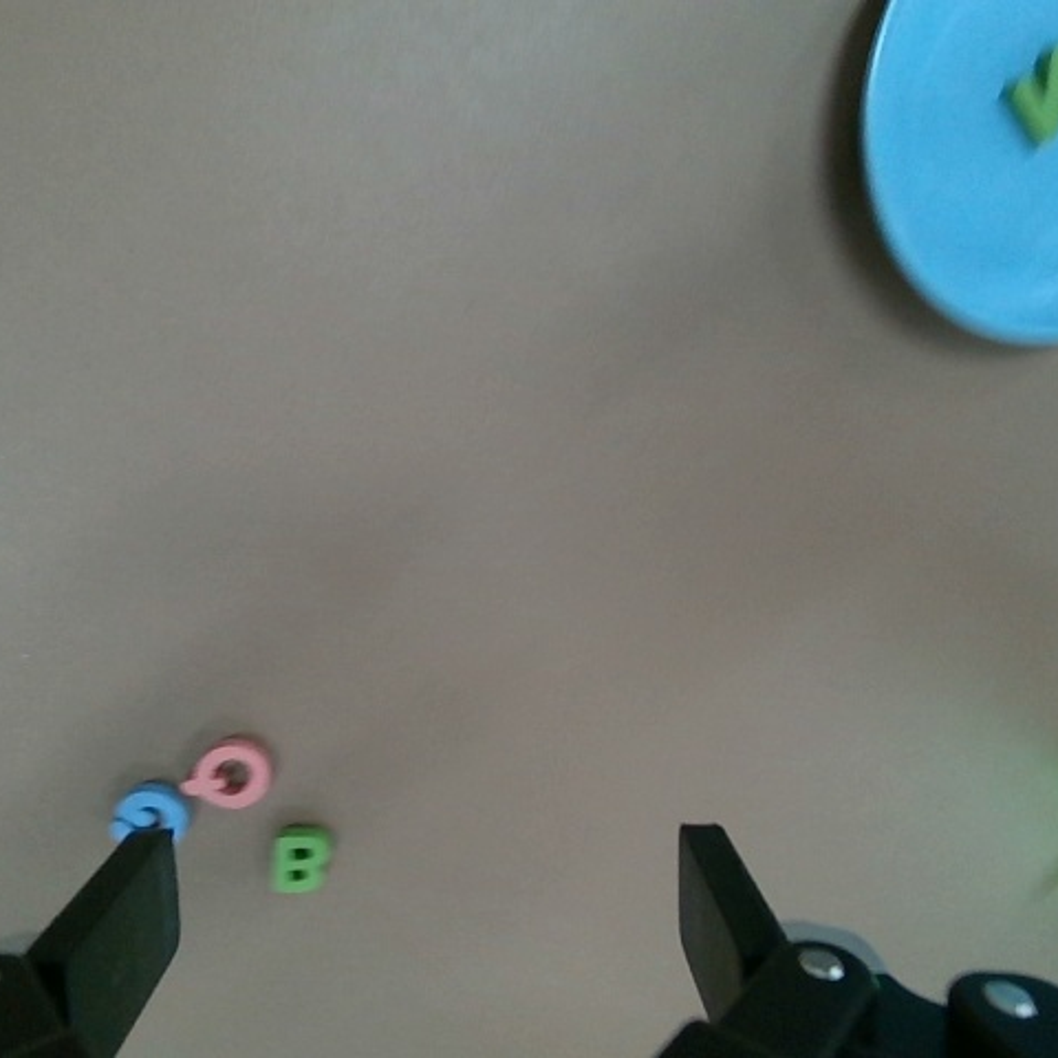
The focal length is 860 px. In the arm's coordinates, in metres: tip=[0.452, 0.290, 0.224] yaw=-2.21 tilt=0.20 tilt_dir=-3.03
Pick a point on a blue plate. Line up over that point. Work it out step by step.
Blue plate: pixel (1039, 243)
Where the gripper would land: (382, 536)
Error right in the picture ~ 0.308 m
Error up in the picture ~ 0.124 m
Picture right, in the arm's axes = (cos(yaw), sin(yaw)) = (cos(-2.21), sin(-2.21)) = (-0.597, -0.803)
Picture up, in the arm's axes = (-sin(yaw), cos(yaw)) = (0.803, -0.597)
Move = error right * picture right + error up * picture up = 0.308 * (-0.597, -0.803) + 0.124 * (0.803, -0.597) = (-0.084, -0.321) m
Target = tip + move = (0.452, 0.290) + (-0.084, -0.321) = (0.368, -0.031) m
Distance to move = sqrt((-0.084)**2 + (-0.321)**2) = 0.332 m
Lined up to begin with (within 0.02 m)? 0.332 >= 0.02, so no
